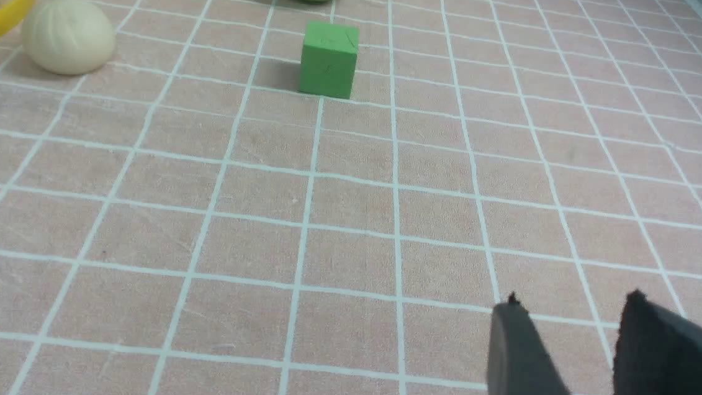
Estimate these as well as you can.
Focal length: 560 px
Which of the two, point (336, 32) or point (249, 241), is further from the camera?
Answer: It's point (336, 32).
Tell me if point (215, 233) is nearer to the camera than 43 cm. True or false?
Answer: True.
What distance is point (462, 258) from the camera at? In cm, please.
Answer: The camera is 28.4 cm from point (462, 258).
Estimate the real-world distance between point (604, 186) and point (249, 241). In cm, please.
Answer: Roughly 21.8 cm in a straight line.
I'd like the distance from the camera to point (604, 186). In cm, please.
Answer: It's about 34.4 cm away.
